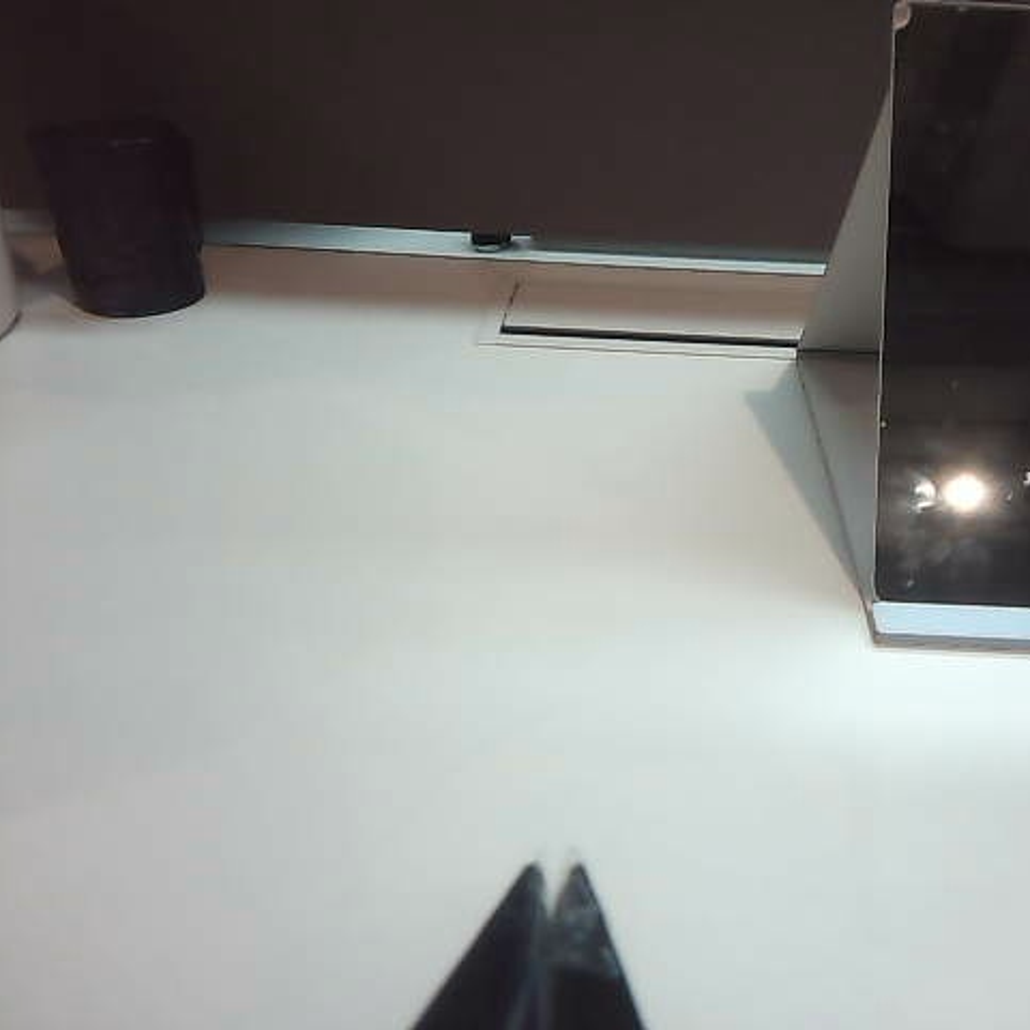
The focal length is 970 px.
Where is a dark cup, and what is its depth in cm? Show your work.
Pixel: (114, 177)
Edge pixels: (107, 120), (132, 316)
Apparent span = sqrt((132 - 107)^2 + (316 - 120)^2) = 198 px
Real span ≈ 10.6 cm
Depth = focal length * real span / apparent span = 970 * 10.6 / 198 = 51.9 cm
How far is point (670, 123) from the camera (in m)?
0.617
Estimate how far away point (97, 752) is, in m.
0.288
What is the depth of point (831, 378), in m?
0.517
